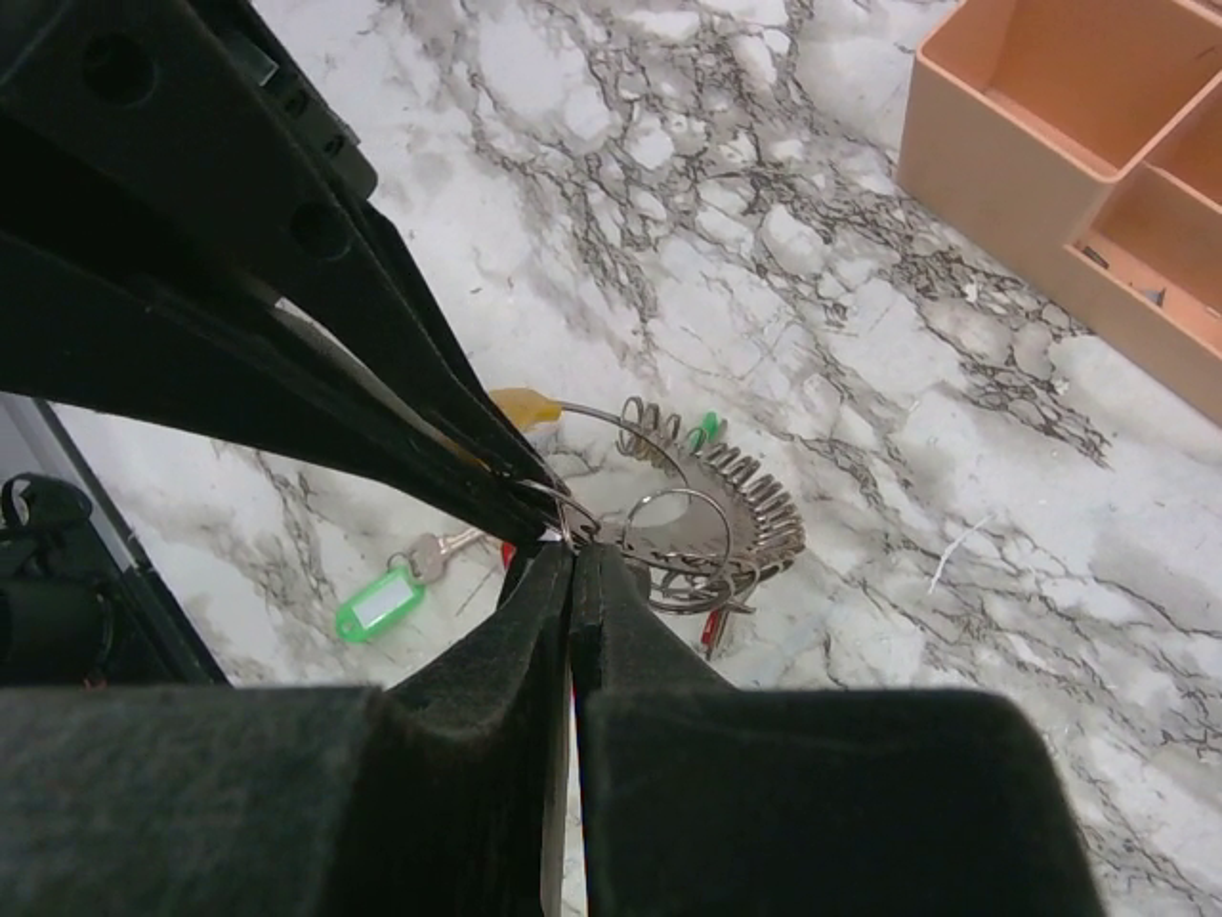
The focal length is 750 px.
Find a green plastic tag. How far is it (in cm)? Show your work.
Location: (379, 606)
Edges: (339, 635), (413, 581)
Size in pixels = √((413 - 339)² + (635 - 581)²) = 92 px
Physical size ≈ 4.5 cm
Depth = focal length · physical size / size in pixels = 750 · 4.5 / 92 = 36.7 cm
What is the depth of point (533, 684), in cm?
8.0
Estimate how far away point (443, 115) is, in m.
0.42
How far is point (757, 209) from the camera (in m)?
0.36
